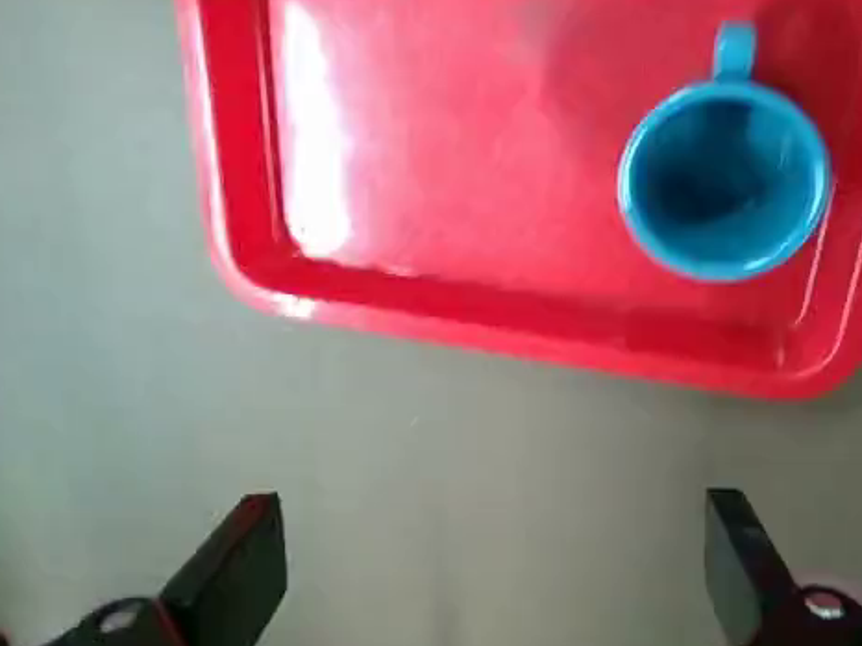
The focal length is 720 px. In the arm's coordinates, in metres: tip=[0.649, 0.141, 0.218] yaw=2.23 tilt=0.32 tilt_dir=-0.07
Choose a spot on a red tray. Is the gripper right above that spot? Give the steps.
Red tray: at (502, 335)
Spot straight below the gripper: (615, 208)
Error right in the picture ~ -0.053 m
Error up in the picture ~ -0.063 m
Picture right, in the arm's axes = (cos(yaw), sin(yaw)) = (cos(2.23), sin(2.23)) = (-0.612, 0.790)
Picture up, in the arm's axes = (-sin(yaw), cos(yaw)) = (-0.790, -0.612)
Move = error right * picture right + error up * picture up = -0.053 * (-0.612, 0.790) + (-0.063) * (-0.790, -0.612) = (0.082, -0.003) m
Target = tip + move = (0.649, 0.141) + (0.082, -0.003) = (0.731, 0.138) m
Distance to move = sqrt(0.082**2 + (-0.003)**2) = 0.082 m
Lined up (within 0.02 m)? 0.082 >= 0.02, so no
